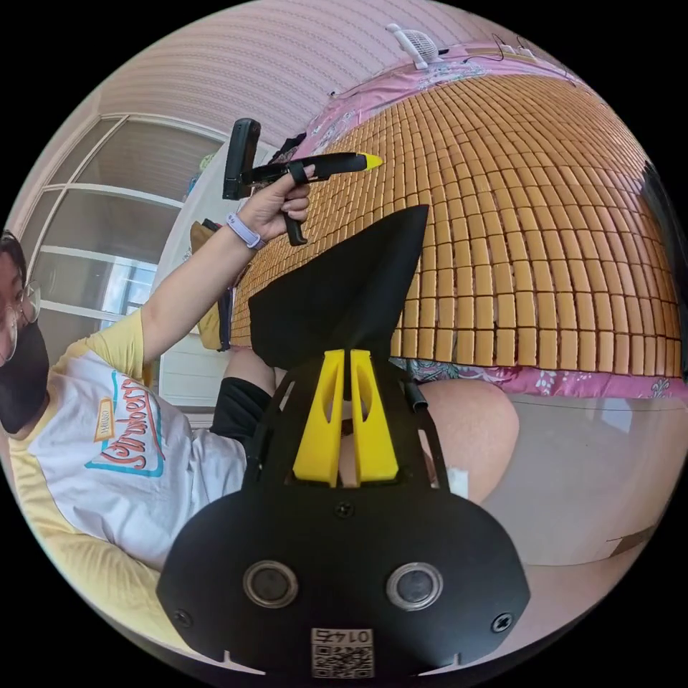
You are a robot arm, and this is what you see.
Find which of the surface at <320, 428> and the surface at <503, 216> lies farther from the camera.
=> The surface at <503, 216>.
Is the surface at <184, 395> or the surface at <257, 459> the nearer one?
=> The surface at <257, 459>.
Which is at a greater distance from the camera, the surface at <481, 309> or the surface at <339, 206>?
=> The surface at <339, 206>.
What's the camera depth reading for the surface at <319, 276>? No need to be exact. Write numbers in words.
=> Forty-one centimetres.
